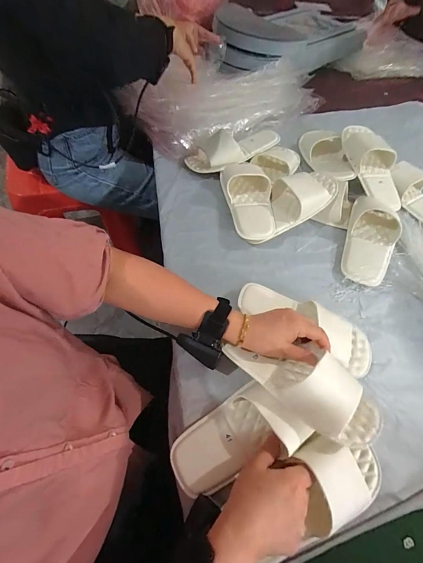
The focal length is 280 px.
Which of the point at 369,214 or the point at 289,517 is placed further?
the point at 369,214

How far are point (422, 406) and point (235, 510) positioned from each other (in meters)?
0.341

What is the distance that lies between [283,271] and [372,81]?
0.865 m

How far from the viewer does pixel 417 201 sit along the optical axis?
65.8 centimetres

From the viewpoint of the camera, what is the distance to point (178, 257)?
549mm

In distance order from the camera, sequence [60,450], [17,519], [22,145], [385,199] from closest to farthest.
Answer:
[17,519], [60,450], [385,199], [22,145]

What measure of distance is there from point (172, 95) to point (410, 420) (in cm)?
77.2

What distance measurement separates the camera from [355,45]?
955mm

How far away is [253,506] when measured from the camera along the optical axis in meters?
0.300

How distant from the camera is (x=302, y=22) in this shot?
3.190ft

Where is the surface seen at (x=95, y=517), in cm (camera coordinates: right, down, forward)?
(-12.7, 26.0, 30.9)

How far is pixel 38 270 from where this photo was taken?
295mm

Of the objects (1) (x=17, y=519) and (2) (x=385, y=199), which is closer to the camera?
(1) (x=17, y=519)

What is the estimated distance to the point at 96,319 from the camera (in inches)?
46.06

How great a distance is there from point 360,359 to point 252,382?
18.6 cm

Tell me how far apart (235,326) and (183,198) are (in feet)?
1.162

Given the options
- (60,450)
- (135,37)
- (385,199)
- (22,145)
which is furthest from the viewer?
(22,145)

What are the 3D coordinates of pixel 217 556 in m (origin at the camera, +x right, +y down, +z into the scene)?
(0.006, 0.266, 0.272)

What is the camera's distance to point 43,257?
298mm

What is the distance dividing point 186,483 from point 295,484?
5.47 inches

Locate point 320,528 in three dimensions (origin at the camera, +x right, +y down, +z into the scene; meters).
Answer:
(0.136, 0.308, 0.351)

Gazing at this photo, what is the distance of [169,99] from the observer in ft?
2.084

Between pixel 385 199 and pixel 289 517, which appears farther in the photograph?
pixel 385 199
